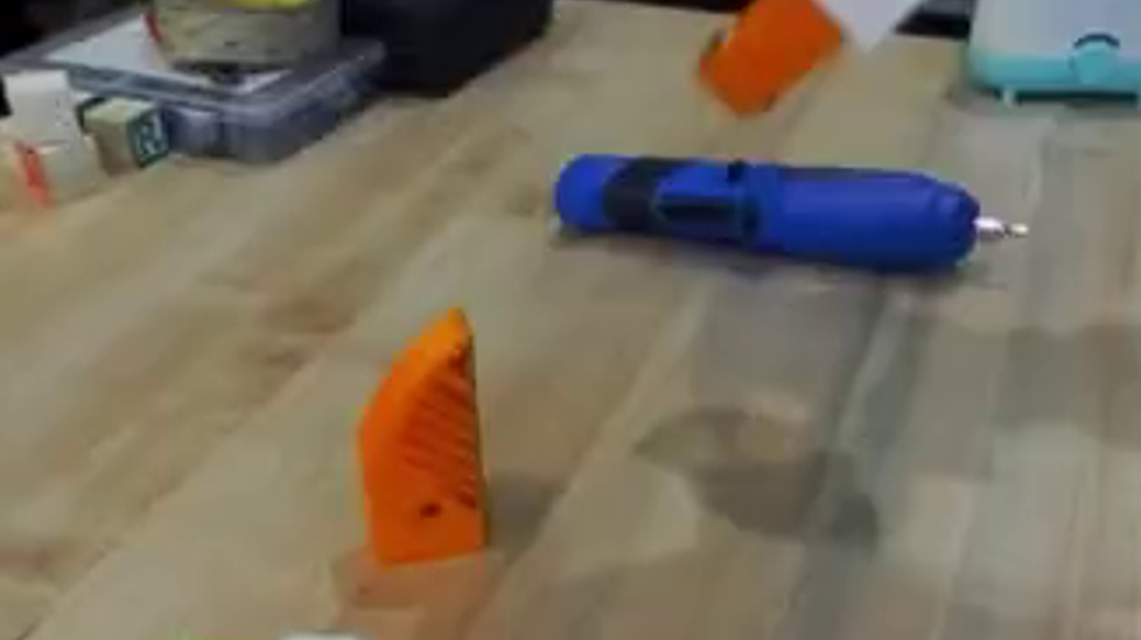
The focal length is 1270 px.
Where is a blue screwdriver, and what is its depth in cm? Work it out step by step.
Position in the image: (876, 218)
Endpoints: (554, 196), (1022, 232)
Size in pixels = √((1022 − 554)² + (232 − 196)²) = 469 px
Actual size ≈ 24.1 cm
Depth = focal length × actual size ÷ size in pixels = 1270 × 24.1 ÷ 469 = 65.3 cm
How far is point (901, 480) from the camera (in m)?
0.484
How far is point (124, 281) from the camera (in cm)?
60.9
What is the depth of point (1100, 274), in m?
0.621
